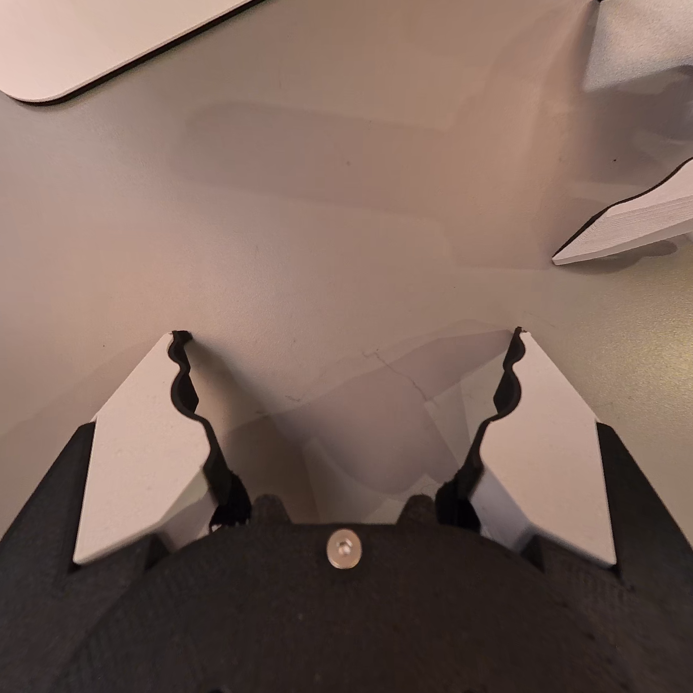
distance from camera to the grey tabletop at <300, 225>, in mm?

about 144 millimetres

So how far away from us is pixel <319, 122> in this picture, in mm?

about 151 millimetres

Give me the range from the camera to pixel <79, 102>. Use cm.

about 15.1 centimetres

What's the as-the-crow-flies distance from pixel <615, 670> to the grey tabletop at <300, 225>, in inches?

about 6.3 inches

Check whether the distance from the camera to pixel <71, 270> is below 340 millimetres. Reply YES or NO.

YES

